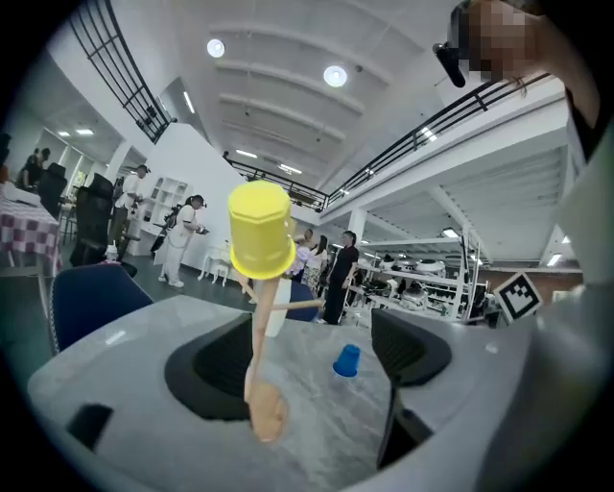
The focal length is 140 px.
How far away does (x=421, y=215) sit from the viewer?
2.866 m

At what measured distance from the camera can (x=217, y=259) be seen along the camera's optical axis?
273.8cm

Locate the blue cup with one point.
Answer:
[346,360]

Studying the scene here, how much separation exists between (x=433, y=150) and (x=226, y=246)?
3840 millimetres

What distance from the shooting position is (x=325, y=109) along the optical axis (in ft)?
13.332

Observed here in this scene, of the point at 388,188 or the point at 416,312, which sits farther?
the point at 388,188

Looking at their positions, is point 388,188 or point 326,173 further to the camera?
point 326,173

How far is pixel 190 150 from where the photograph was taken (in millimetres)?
2624

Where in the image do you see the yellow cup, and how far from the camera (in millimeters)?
[259, 231], 107 millimeters

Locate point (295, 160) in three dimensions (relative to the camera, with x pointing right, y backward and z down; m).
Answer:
(-0.941, -7.108, -4.354)

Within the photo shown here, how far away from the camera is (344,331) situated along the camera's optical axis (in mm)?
636

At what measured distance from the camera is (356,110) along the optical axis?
3.873 m

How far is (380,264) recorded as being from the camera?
2.055 meters

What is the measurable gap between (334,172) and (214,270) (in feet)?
18.501

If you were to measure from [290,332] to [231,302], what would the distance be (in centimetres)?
203.6

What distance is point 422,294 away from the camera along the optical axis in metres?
1.529

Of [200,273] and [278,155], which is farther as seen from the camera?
[278,155]

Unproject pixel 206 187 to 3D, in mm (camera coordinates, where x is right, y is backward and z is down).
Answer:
(-2448, -2804, -1268)

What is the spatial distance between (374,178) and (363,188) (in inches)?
14.09
